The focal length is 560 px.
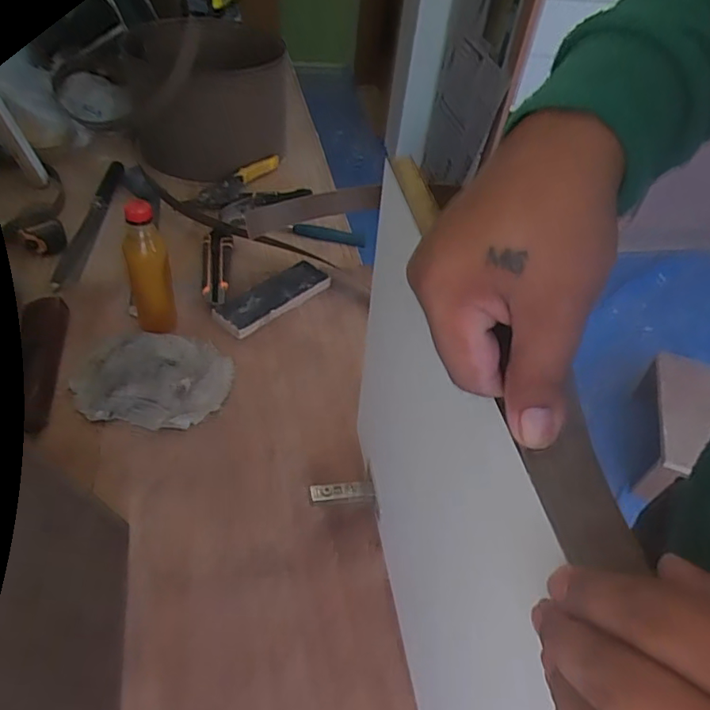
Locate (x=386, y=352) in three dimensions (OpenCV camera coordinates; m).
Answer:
(0.029, -0.003, 0.517)

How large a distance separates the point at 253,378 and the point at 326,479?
0.165m

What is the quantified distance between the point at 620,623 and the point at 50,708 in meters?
0.378

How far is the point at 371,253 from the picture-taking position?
93.6 cm

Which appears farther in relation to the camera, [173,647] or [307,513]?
[307,513]

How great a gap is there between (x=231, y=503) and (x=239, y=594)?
9.9 centimetres

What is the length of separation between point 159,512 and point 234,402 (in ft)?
0.502

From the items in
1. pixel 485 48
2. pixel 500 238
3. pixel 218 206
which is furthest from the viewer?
pixel 485 48

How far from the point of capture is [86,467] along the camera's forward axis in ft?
1.928

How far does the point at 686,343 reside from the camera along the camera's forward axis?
1.818 meters

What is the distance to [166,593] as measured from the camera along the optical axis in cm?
51.7

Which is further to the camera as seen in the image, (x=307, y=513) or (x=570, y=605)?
(x=307, y=513)

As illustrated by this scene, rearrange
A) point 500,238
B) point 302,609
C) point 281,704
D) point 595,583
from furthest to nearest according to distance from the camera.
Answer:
point 302,609 → point 281,704 → point 500,238 → point 595,583

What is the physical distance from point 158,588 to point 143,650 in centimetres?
5.4

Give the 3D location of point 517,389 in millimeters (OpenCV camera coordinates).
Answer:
(66, 14, 226)

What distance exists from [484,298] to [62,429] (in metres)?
0.567

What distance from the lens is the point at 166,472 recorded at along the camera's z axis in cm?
60.8

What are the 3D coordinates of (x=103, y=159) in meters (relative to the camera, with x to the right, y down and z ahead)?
(-0.480, -0.373, 1.064)

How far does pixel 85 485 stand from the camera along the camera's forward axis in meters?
0.568

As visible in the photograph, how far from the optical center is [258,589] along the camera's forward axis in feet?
1.739

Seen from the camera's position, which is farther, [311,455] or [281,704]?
[311,455]

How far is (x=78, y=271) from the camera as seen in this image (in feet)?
2.744

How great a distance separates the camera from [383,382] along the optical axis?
20.88 inches
